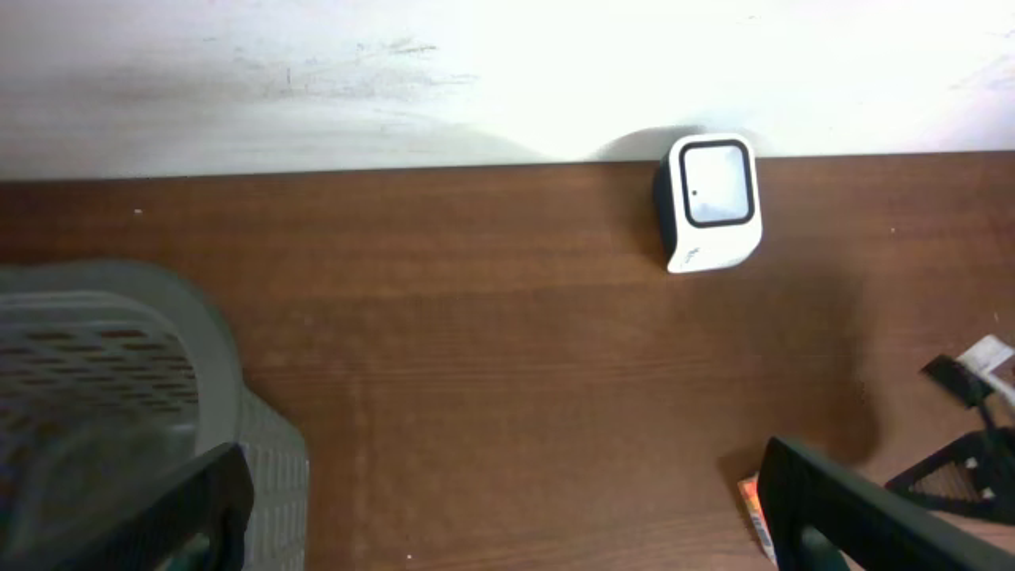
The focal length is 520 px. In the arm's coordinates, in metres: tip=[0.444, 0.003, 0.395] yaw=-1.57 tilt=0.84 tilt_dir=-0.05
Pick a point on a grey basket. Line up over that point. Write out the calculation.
Grey basket: pixel (124, 395)
Spot straight below the gripper: (478, 485)
Offset right in the picture: about -0.279 m
Offset up in the picture: about 0.060 m
Picture right, in the arm's axes = (cos(yaw), sin(yaw)) = (cos(-1.57), sin(-1.57)) = (0.001, -1.000)
Picture up, in the arm's axes = (-sin(yaw), cos(yaw)) = (1.000, 0.001)
Move = offset right * picture right + offset up * picture up = -0.279 * (0.001, -1.000) + 0.060 * (1.000, 0.001) = (0.060, 0.279) m
Goal = tip + move = (0.444, 0.003) + (0.060, 0.279) = (0.504, 0.282) m
Length of the move = sqrt(0.060^2 + 0.279^2) = 0.285 m
Lined up before the move (within 0.02 m)? 0.285 >= 0.02, so no
